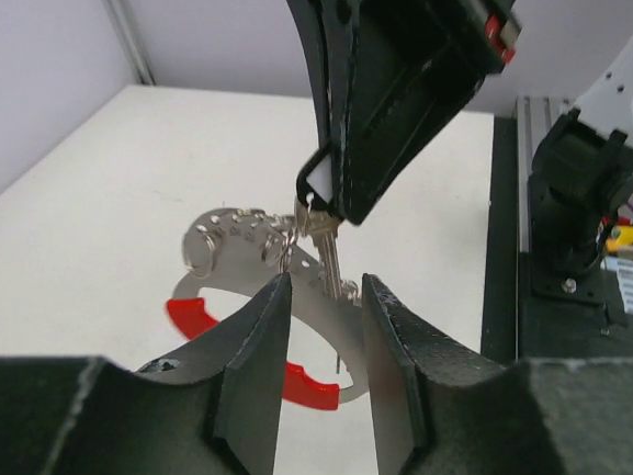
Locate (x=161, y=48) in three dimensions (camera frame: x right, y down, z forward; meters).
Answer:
(-0.302, -0.369, 0.842)

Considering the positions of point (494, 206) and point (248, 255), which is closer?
point (248, 255)

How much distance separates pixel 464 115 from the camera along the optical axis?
26.38 inches

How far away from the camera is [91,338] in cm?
45.8

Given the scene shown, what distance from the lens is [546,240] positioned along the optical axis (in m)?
0.472

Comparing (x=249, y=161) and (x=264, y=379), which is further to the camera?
(x=249, y=161)

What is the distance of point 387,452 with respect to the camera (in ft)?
0.278

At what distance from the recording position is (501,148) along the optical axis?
60.9 centimetres

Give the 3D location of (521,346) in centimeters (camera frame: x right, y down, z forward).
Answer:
(19.7, 10.4, 40.6)

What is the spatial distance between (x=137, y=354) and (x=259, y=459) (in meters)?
0.400

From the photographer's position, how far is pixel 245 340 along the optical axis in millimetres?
89

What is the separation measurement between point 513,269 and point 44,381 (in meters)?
0.500

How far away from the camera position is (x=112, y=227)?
572 millimetres

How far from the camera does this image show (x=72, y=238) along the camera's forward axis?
56.6 cm

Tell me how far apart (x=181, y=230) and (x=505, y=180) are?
43.0 cm

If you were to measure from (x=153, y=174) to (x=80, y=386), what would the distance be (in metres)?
0.658

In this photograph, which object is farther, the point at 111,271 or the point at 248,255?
the point at 111,271
